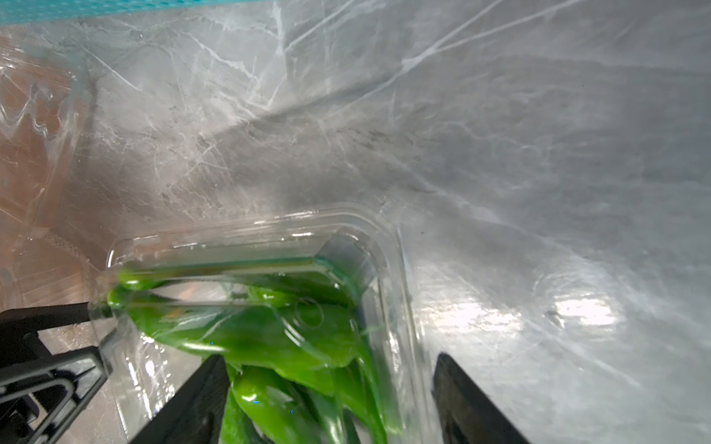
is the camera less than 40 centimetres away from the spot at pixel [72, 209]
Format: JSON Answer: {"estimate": true}
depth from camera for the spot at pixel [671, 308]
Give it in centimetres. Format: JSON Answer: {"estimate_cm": 12.2}
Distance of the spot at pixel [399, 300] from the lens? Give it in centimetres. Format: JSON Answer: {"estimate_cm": 15.3}
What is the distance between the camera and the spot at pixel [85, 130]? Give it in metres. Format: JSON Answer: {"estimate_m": 0.206}
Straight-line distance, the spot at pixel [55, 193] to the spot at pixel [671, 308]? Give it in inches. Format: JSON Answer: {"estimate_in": 15.6}
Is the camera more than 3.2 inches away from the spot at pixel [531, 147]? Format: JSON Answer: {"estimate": true}
